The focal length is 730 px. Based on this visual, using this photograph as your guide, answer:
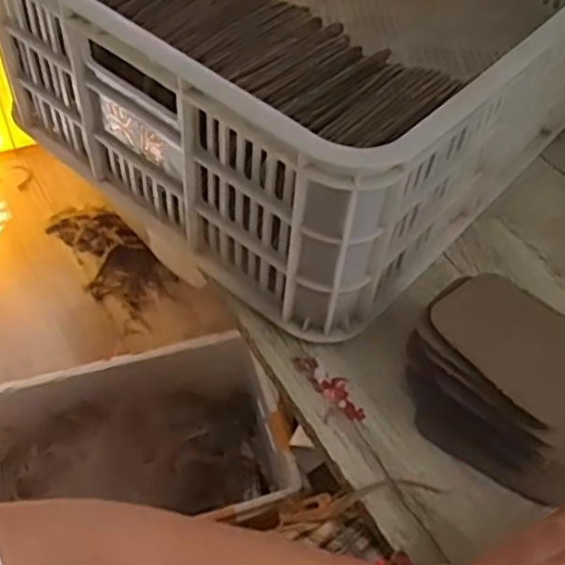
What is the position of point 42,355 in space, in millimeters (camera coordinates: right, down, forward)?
(-414, 124, 1292)

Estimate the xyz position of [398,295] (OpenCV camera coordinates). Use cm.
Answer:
(9.7, 1.0, 60.3)

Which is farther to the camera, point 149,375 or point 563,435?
point 149,375

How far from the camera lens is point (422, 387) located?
0.54 meters

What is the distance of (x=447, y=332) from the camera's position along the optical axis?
0.50 m

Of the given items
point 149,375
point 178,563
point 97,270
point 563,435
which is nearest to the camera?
point 178,563

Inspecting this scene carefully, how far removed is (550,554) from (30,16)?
53.1 cm

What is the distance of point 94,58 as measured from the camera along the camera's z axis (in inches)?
21.66

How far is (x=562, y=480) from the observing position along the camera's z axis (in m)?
0.49

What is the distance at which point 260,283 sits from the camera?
579mm

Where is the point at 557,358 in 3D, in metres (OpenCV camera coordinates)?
(0.187, 0.051, 0.487)

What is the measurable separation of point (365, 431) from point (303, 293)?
110 mm

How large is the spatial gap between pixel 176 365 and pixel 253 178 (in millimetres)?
590

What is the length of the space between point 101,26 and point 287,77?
139mm

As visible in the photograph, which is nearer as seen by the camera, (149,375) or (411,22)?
(411,22)

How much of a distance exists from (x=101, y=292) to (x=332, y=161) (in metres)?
0.99

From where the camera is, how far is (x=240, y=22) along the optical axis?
52.8 centimetres

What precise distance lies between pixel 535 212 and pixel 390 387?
26.5 centimetres

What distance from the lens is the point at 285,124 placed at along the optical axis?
42.4cm

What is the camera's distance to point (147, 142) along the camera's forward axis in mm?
574

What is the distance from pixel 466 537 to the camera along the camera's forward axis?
479 millimetres

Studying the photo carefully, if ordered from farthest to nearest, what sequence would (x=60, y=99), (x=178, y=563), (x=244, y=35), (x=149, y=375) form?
1. (x=149, y=375)
2. (x=60, y=99)
3. (x=244, y=35)
4. (x=178, y=563)

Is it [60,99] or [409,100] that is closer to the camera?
[409,100]
